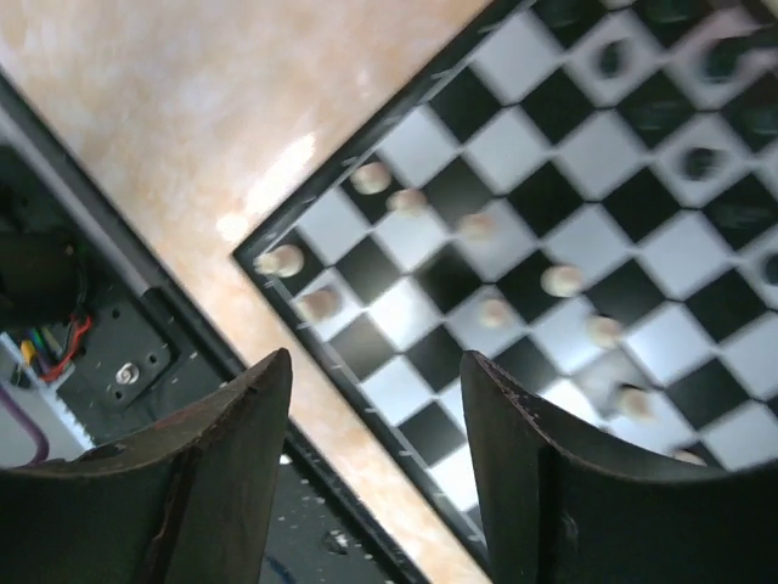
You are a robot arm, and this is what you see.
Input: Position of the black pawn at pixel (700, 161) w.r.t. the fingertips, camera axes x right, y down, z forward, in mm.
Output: (151, -84, 73)
